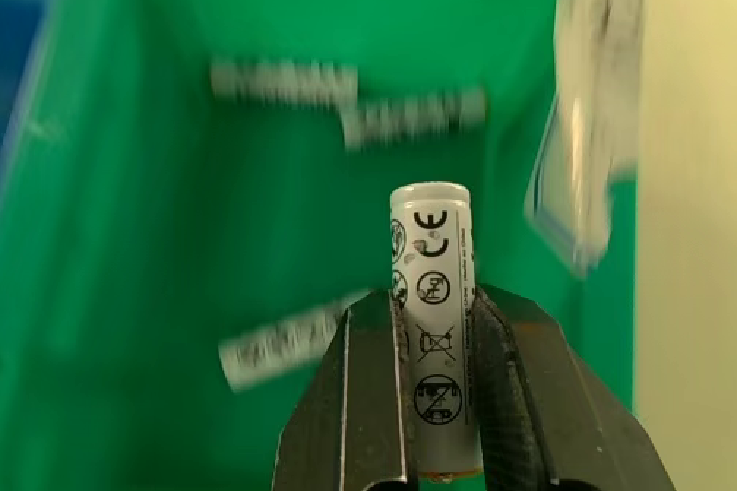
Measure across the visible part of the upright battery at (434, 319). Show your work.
Actual size ≈ 4.6 cm
Edge pixels: (429, 183), (441, 475)
Apparent size = √((441 − 429)² + (475 − 183)²) = 292 px
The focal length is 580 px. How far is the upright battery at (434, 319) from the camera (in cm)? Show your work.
Depth = focal length × actual size ÷ apparent size = 580 × 4.6 ÷ 292 = 9.1 cm
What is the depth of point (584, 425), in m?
0.061
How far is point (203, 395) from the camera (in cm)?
16.1
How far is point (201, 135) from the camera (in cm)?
18.5
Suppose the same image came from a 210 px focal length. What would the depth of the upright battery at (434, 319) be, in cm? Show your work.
Depth = focal length × actual size ÷ apparent size = 210 × 4.6 ÷ 292 = 3.3 cm
